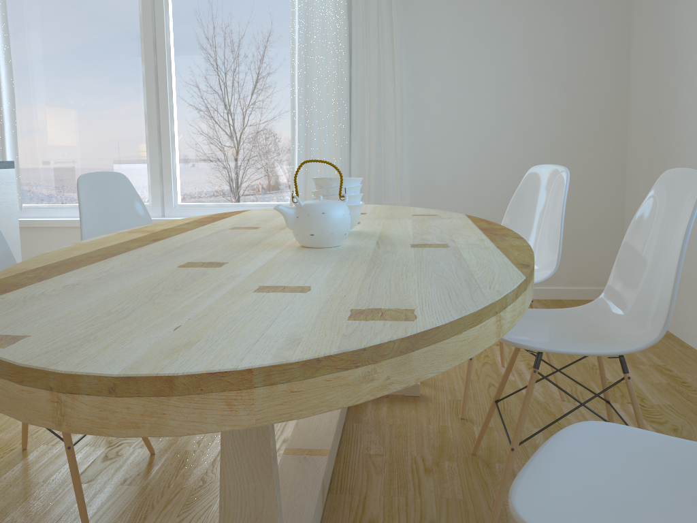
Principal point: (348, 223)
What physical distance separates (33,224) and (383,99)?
101 inches

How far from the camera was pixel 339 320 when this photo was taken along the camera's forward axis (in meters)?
0.80

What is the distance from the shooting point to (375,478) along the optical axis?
178cm

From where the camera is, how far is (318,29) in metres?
3.79

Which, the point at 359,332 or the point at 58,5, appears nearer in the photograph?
the point at 359,332

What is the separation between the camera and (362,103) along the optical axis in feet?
12.6

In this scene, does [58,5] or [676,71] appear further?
[58,5]

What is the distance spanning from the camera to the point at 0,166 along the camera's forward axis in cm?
300

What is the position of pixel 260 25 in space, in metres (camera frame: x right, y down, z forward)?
(-0.59, -1.32, 4.01)

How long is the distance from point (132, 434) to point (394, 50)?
11.3ft

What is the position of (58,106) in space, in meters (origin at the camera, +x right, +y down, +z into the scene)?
(-2.03, -0.82, 4.21)

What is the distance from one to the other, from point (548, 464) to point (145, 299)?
67cm

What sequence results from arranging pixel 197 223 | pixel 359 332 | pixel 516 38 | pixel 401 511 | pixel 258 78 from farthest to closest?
pixel 258 78, pixel 516 38, pixel 197 223, pixel 401 511, pixel 359 332

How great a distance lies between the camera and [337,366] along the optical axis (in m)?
0.67

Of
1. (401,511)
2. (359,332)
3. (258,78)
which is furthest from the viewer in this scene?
(258,78)

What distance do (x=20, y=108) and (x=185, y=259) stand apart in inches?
143

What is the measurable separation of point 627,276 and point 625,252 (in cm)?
8

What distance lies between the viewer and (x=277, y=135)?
4.08m

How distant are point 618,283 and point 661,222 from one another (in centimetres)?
23

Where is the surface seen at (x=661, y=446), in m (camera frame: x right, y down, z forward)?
(0.51, 0.36, 0.98)

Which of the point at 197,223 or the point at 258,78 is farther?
the point at 258,78

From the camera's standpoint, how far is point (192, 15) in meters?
4.05

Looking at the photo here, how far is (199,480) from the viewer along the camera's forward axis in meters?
1.78
